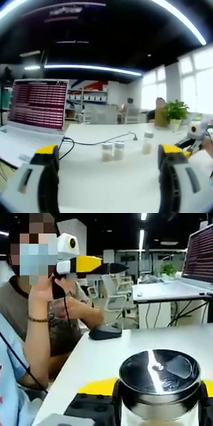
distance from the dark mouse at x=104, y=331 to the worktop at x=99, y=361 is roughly 5.1 inches
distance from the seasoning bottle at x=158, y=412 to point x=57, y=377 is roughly 10.5 inches
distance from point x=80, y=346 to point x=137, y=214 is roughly 175.0 inches
